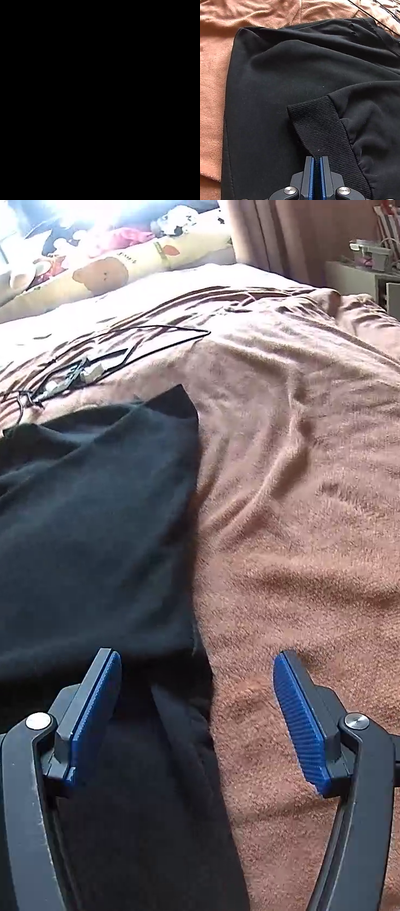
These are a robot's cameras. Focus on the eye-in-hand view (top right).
> How far apart, point to point, are point (219, 121) and the black sweatshirt at (314, 68)? Tell me briefly.
Straight-line distance, point (219, 121) to the black sweatshirt at (314, 68): 13.0 cm.
> Report the depth value at point (219, 121). Tell me briefly.
The camera is separated from point (219, 121) by 15.4 cm.
> Need the closer of the black knitted sweater at (304, 78) and point (366, 182) to the camera. Use a full sentence.
Between point (366, 182) and the black knitted sweater at (304, 78), the nearer to the camera turns out to be point (366, 182).
> Checking: how far is point (367, 65) from the black knitted sweater at (304, 78)? Use a full sentence.
The distance separating point (367, 65) and the black knitted sweater at (304, 78) is roughly 10.1 cm.
> Point (397, 77): less than 37 cm from camera? (Y/N)
Y
> How far does the black sweatshirt at (314, 68) lie from the point of view of this shot? Use a full sentence.
The range from the camera to the black sweatshirt at (314, 68) is 19.1 cm.
> Need depth of point (367, 65) from the camera. Use a full sentence.
Seen from the camera, point (367, 65) lies at a depth of 20.9 cm.
> What's the camera's distance to point (237, 5)? Tell me briefly.
From the lens, point (237, 5) is about 25.3 cm away.
